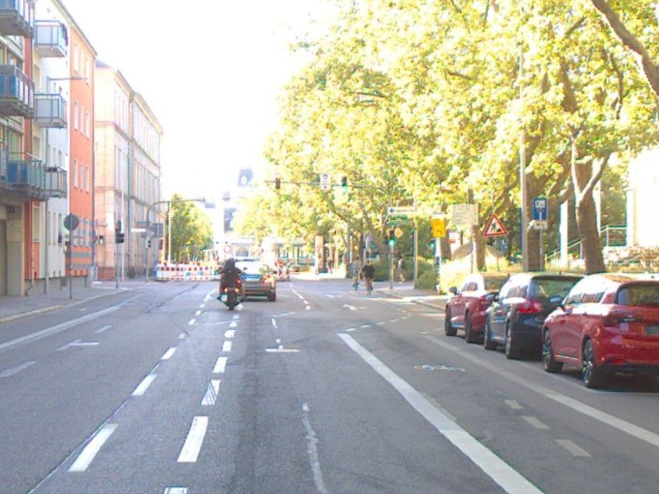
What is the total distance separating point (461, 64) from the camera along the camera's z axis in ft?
167

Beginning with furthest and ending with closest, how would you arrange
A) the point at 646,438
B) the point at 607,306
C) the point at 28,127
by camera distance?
the point at 28,127, the point at 607,306, the point at 646,438

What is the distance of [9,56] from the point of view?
51546 mm

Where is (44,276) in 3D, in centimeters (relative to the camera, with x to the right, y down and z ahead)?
(-1192, 119, 5804)

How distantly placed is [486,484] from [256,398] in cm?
652

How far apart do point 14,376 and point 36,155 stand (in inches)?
1529

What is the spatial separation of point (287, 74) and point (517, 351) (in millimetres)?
39975

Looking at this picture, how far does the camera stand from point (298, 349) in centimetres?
2531

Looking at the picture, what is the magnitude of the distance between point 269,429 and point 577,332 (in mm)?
7673

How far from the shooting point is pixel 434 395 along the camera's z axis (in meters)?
16.9

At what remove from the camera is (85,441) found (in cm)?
1202

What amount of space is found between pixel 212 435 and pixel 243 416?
5.06ft

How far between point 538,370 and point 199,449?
10.7 metres

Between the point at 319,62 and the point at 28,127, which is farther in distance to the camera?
the point at 319,62

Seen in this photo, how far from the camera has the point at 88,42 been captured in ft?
237

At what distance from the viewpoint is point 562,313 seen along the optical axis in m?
20.9

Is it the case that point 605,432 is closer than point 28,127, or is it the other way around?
point 605,432

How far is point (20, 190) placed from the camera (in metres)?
46.3

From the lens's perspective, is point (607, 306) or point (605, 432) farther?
point (607, 306)

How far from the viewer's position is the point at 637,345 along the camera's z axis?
1823 centimetres

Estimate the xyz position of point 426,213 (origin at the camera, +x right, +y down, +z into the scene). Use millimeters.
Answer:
(4663, -1551, 67823)

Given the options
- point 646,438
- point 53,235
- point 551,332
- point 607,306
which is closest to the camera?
point 646,438

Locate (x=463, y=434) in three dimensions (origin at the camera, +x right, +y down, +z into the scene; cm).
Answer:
(123, 166, 1293)
